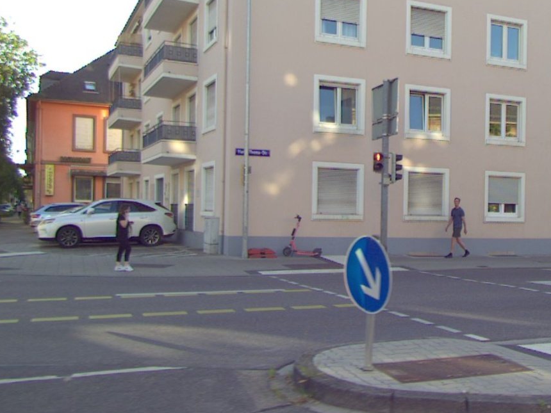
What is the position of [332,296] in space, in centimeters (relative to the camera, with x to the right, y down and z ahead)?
(96, 141, 1031)

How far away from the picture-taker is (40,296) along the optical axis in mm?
10346

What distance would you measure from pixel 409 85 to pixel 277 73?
4567 millimetres

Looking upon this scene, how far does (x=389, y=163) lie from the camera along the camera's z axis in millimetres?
18014

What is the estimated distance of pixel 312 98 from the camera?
1955 cm

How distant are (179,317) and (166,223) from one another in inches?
624

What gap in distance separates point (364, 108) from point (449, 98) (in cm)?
323

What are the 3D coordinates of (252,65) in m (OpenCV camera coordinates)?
(-0.65, -4.04, 19.09)

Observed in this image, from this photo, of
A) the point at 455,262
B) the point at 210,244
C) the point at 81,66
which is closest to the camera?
the point at 455,262

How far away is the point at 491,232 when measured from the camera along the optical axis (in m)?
21.6

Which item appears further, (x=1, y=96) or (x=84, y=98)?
(x=84, y=98)

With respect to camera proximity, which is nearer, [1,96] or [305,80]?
[305,80]

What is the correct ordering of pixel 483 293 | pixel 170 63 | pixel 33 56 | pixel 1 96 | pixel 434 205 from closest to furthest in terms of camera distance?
1. pixel 483 293
2. pixel 434 205
3. pixel 170 63
4. pixel 1 96
5. pixel 33 56

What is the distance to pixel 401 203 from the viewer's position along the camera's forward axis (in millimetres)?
20518

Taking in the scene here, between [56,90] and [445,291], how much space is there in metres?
40.1

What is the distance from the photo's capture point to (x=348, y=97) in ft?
67.1

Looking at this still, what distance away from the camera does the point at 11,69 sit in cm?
4030

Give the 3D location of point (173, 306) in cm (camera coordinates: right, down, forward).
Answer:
(-141, 136, 919)

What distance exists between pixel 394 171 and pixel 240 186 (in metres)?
5.35

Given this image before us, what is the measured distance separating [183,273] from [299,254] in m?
4.61

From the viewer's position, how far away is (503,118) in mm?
23741

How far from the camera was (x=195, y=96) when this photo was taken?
885 inches

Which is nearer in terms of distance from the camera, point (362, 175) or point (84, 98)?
point (362, 175)
